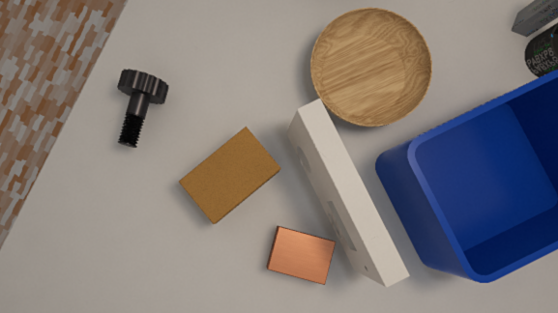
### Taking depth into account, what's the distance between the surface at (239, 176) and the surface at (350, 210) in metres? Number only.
0.112

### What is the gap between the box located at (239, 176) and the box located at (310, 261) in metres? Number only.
0.042

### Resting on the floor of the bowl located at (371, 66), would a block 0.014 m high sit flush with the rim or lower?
yes

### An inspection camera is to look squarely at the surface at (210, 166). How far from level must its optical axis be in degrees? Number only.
90

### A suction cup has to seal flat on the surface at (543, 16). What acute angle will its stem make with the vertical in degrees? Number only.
90

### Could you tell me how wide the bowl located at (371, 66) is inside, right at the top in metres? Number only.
0.118

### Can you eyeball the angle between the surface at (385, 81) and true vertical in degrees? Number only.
90

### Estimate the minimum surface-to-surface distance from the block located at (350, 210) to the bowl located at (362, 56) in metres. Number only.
0.020

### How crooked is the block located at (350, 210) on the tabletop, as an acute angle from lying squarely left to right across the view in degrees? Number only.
64

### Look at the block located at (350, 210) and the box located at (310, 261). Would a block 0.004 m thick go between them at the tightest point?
yes

